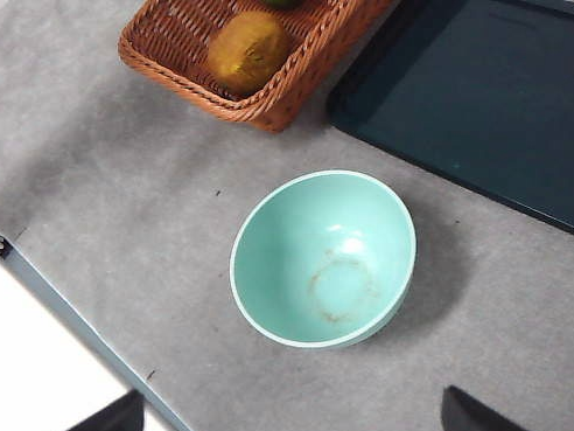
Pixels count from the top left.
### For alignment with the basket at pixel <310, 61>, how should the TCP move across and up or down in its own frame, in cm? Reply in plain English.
In the gripper frame, pointing the fingers straight at the basket at pixel <310, 61> calls for a shift of 1.3 cm to the right and 8.1 cm up.

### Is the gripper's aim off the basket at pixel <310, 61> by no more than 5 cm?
No.

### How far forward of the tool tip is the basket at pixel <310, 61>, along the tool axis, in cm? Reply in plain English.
Along where the gripper points, the separation between its tips and the basket at pixel <310, 61> is 31.1 cm.

